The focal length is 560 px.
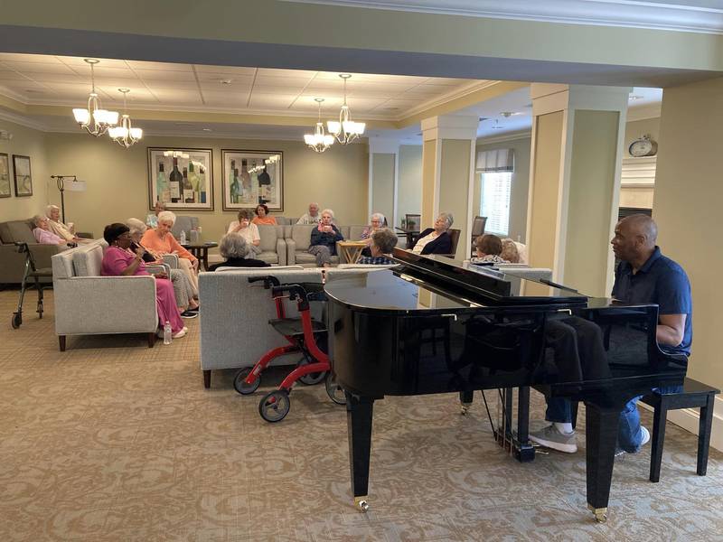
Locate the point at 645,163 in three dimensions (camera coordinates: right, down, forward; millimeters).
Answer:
(3956, -1491, 7848)

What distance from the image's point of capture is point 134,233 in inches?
223

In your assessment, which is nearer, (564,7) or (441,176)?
(564,7)

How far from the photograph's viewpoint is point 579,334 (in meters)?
2.36

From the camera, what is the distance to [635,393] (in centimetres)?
247

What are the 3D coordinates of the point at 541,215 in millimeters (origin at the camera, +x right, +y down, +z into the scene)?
(1645, -507, 5145)

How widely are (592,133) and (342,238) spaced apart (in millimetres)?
4527

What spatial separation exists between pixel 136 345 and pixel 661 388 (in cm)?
422

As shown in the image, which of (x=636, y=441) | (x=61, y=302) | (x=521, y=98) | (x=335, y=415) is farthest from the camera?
(x=521, y=98)

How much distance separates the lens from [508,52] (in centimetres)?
312

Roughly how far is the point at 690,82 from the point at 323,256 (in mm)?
5546

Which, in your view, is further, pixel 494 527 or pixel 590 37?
pixel 590 37

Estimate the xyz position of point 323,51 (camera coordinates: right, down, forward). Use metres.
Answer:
(-0.20, -1.17, 2.99)

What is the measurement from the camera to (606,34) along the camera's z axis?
321 cm

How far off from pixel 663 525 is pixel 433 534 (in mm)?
1048

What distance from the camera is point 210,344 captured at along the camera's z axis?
3979mm

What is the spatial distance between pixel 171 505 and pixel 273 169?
929cm

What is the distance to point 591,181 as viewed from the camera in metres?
4.91

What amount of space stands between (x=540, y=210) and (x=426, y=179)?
9.94 feet

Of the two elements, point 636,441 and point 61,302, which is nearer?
point 636,441

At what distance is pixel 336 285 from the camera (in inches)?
114

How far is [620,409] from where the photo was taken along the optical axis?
2.46 metres

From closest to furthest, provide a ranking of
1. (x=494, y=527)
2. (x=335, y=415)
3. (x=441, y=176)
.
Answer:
1. (x=494, y=527)
2. (x=335, y=415)
3. (x=441, y=176)
